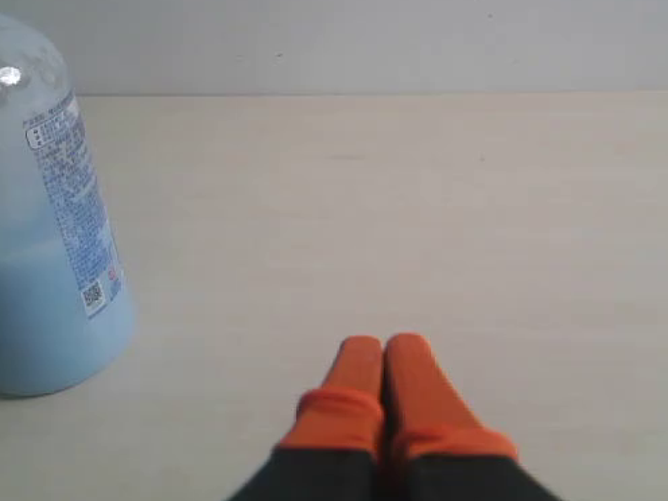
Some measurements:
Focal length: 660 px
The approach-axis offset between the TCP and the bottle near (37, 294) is 0.192 m.
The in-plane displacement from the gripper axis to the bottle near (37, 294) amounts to 0.165 m to the left and 0.083 m down.
